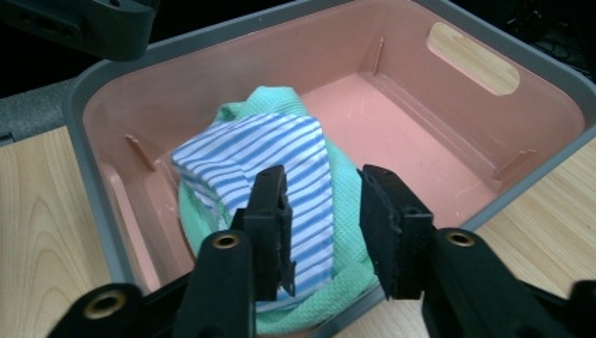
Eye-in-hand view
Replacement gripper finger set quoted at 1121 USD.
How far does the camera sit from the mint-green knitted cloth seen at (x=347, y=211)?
7.6 inches
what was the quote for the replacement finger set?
The finger set was quoted at 1121 USD.
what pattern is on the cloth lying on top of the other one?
Blue and white stripes
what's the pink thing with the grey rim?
A plastic bin
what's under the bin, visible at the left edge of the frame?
A light wood-grain surface
